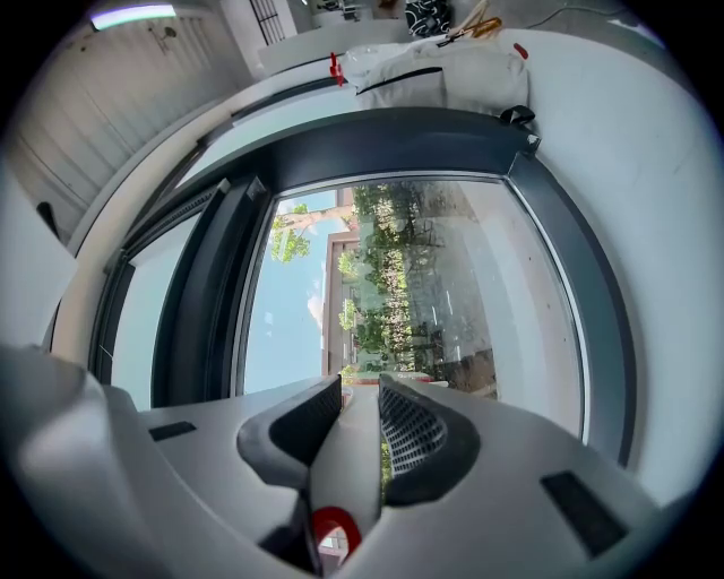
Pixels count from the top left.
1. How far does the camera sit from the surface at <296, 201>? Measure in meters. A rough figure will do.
0.37 m
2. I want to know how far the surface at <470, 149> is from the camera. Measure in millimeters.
259 mm
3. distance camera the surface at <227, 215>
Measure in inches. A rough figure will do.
10 in
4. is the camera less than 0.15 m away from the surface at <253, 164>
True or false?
false
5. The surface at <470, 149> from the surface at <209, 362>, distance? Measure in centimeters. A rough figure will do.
60 cm
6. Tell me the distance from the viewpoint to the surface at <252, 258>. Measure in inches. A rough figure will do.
12 in
